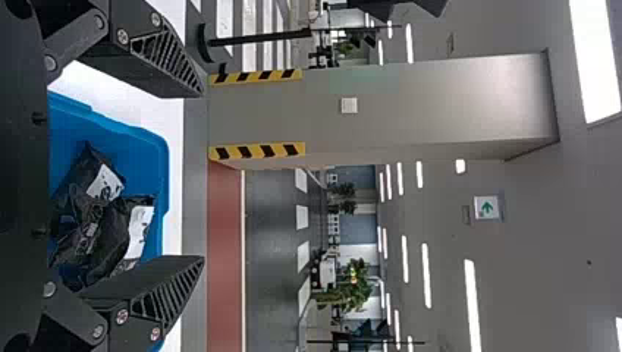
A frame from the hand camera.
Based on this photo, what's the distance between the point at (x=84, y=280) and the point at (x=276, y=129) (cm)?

About 224.4 centimeters.

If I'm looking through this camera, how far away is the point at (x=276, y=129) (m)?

About 2.562 meters.

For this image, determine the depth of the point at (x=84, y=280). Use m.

About 0.371 meters.

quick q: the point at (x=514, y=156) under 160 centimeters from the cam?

Nope.

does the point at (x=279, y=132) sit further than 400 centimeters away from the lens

Nope.

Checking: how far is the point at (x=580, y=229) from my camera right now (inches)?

About 85.4 inches.

